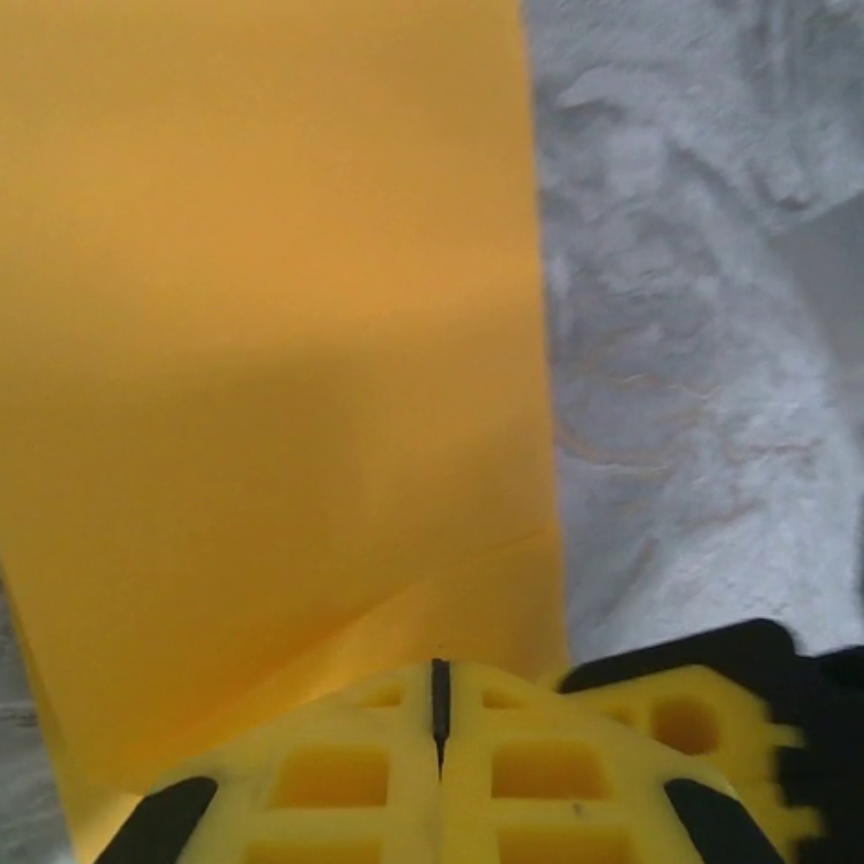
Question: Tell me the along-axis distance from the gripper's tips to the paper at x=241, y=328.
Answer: 24 millimeters.

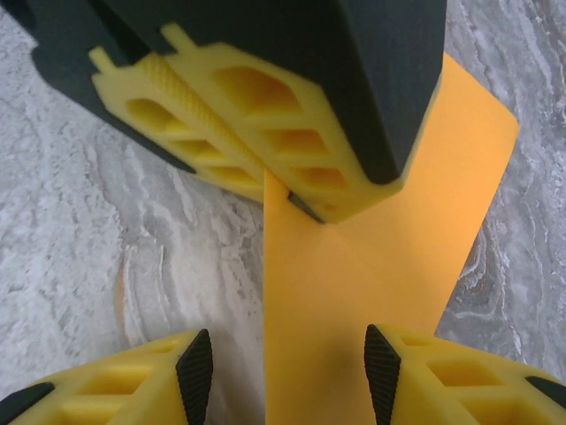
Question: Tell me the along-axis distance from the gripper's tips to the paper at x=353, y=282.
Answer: 18 millimeters.

